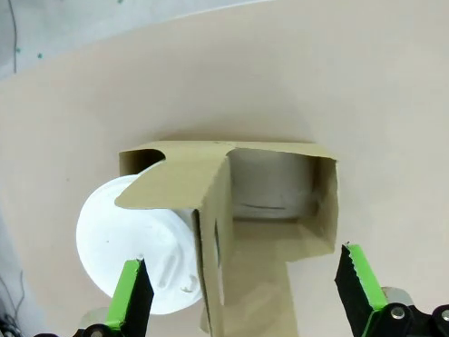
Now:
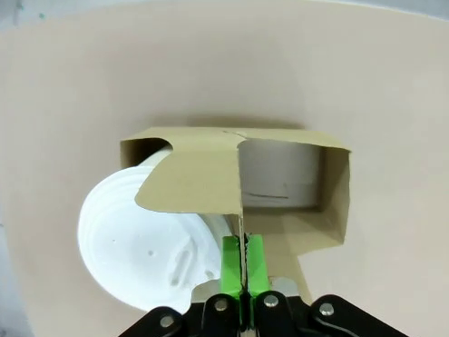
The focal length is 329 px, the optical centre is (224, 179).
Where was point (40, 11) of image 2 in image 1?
[38, 51]
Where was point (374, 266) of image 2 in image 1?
[412, 270]
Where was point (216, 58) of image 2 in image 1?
[207, 81]
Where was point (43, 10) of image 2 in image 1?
[41, 49]
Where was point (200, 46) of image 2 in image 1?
[188, 71]
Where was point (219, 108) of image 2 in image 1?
[221, 134]
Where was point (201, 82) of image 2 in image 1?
[196, 109]
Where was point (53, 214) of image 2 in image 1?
[72, 266]
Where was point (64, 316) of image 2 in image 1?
out of view
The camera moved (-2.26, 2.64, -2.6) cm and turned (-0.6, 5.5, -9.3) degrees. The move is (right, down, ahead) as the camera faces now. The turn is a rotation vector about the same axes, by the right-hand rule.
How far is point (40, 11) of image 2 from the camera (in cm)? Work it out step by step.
Match in image 1: (38, 51)
Lens distortion: too large to triangulate
Depth: about 111.4 cm
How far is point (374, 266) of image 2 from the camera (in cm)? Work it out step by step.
Match in image 1: (412, 270)
Lens distortion: too large to triangulate
Depth: about 39.7 cm
